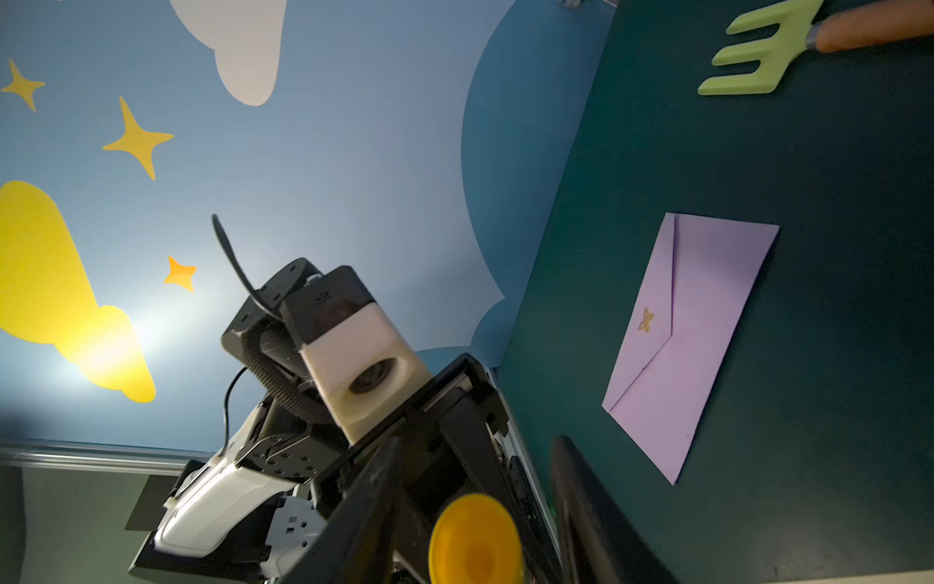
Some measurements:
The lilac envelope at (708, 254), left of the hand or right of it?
right
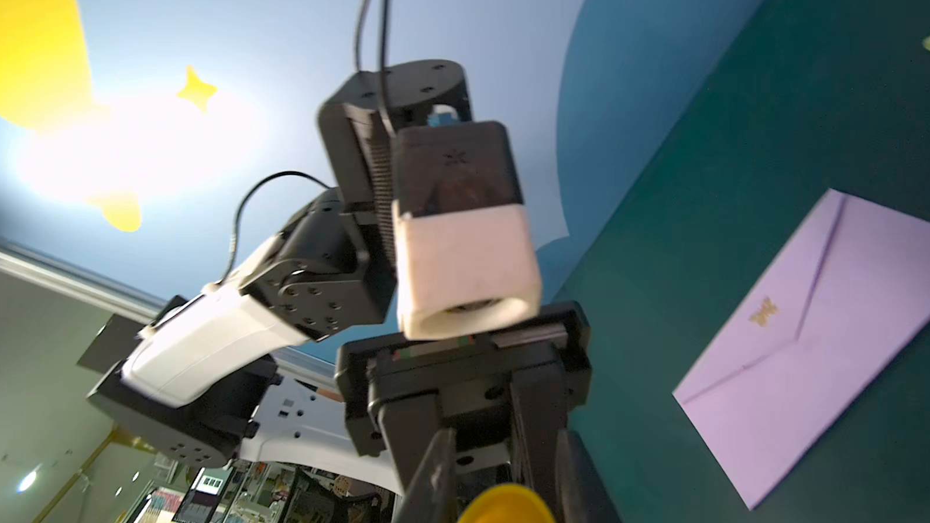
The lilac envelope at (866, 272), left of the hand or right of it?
right
